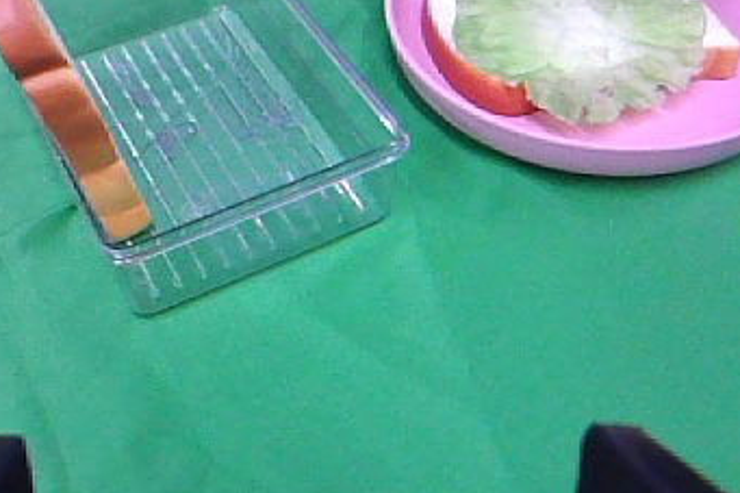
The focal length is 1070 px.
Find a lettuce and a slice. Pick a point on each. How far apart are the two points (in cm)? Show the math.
Lettuce: pixel (591, 27), depth ≈ 51.0 cm
Slice: pixel (485, 87), depth ≈ 49.2 cm
Difference in the image plane ≈ 6.1 cm
Depth difference = 51.0 - 49.2 = 1.8 cm
Straight-line distance = √(difference in the image plane² + depth difference²) = √(6.1² + 1.8²) = 6.4 cm
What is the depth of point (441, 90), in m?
0.485
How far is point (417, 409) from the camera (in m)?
0.410
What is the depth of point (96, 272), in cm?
46.1
